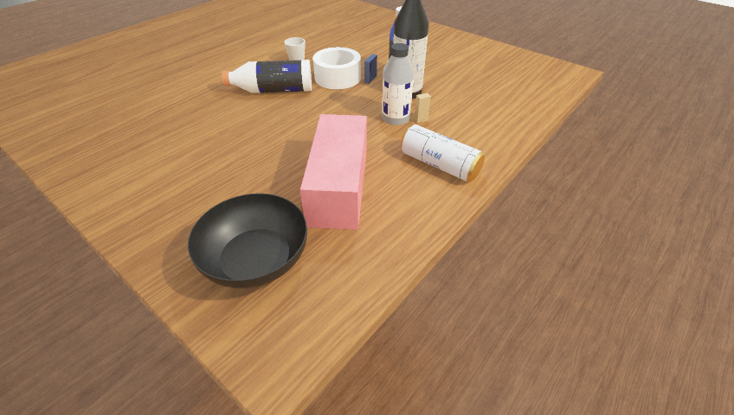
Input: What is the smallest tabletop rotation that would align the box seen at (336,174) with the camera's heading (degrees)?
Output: 4
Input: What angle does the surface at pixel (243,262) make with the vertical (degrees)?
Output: 90
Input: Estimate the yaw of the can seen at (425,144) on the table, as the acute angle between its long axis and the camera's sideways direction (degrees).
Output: 38
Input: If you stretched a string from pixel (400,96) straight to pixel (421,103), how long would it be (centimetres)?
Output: 4
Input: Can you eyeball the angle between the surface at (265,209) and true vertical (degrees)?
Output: 32
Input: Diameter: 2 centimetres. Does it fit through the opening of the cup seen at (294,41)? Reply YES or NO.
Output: YES
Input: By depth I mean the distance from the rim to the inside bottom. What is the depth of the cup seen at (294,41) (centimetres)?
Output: 5
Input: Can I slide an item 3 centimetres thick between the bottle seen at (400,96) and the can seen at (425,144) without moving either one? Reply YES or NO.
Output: YES
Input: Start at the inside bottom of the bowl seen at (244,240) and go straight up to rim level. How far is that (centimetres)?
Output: 4
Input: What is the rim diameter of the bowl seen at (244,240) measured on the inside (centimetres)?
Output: 15
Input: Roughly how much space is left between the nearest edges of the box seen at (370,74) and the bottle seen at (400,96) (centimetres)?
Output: 12
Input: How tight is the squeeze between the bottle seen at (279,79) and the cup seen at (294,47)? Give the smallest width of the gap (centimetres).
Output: 8
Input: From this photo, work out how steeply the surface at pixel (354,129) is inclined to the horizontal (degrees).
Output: 0
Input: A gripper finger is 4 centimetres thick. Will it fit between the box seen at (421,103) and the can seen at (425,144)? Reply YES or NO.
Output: YES
